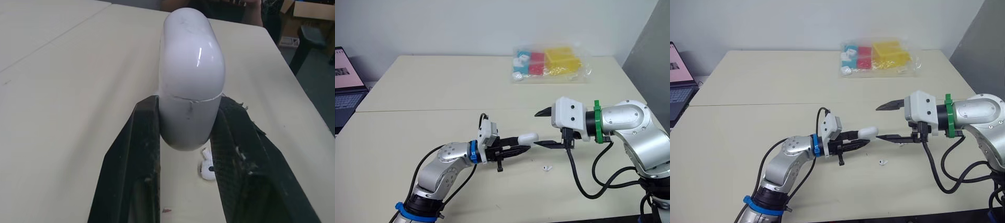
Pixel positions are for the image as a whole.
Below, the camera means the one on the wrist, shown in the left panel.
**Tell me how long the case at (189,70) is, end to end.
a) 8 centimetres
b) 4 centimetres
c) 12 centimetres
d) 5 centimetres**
d)

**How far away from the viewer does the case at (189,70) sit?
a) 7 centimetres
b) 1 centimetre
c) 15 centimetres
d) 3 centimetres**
a)

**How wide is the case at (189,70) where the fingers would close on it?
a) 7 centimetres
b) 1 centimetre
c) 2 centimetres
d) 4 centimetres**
c)

